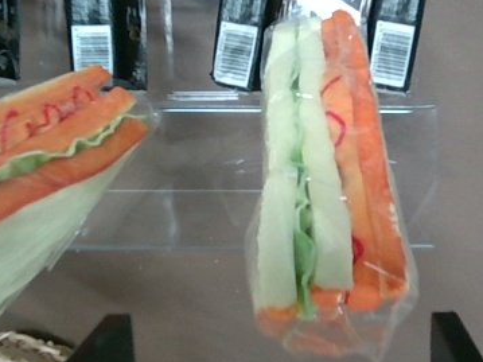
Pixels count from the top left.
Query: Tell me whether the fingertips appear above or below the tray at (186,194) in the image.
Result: below
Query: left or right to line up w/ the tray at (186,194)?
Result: left
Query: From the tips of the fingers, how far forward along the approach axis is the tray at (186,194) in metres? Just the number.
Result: 0.264
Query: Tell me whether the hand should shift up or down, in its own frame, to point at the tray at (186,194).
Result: down
